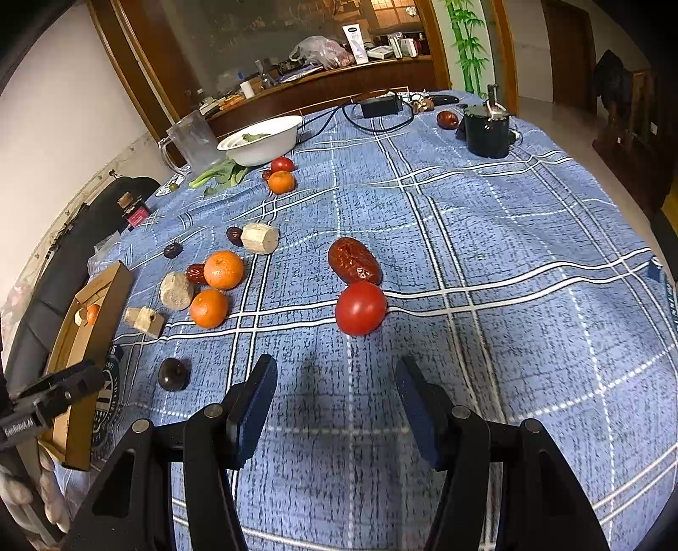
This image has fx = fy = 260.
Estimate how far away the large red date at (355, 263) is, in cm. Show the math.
Actual size: about 2.8 cm
Edges: (339, 278), (369, 251)
Size in the image = sqrt((369 - 339)^2 + (278 - 251)^2) = 40 px
Depth = focal length * actual size / size in the image = 260 * 2.8 / 40 = 18.2 cm
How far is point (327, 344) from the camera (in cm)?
16.1
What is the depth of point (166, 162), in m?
0.418
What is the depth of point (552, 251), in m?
0.134
